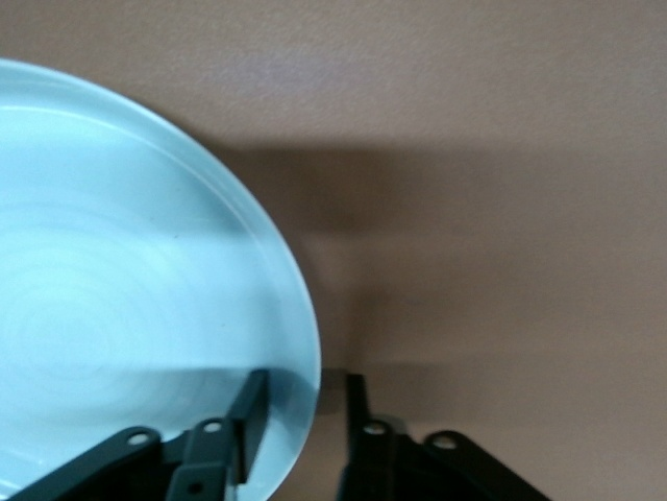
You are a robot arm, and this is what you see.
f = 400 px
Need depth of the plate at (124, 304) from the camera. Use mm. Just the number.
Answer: 146
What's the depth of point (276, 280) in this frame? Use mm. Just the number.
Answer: 144
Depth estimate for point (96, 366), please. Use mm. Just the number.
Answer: 152
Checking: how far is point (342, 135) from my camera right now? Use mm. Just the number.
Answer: 134
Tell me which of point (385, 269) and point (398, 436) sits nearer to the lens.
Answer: point (398, 436)
